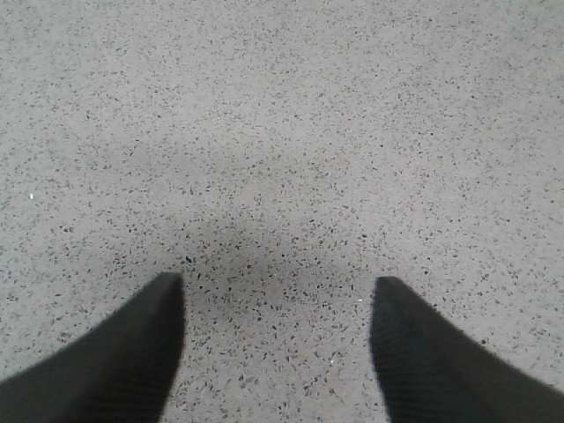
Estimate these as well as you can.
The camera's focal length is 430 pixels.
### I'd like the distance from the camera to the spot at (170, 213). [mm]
301 millimetres, roughly.

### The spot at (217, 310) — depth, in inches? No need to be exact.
Looks like 11 inches.

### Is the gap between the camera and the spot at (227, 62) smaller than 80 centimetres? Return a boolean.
True

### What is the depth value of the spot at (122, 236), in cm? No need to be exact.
29 centimetres or so.

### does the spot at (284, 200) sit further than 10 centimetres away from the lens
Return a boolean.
True

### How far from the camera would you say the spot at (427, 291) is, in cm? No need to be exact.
It's roughly 28 centimetres from the lens.

